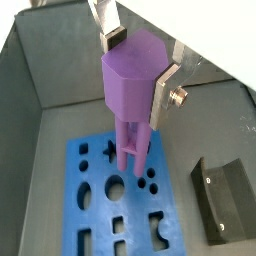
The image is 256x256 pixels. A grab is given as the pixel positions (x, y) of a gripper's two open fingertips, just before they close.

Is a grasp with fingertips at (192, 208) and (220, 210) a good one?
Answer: Yes

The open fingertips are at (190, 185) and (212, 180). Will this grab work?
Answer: Yes

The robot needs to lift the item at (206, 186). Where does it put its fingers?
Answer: [[192, 199], [215, 202]]

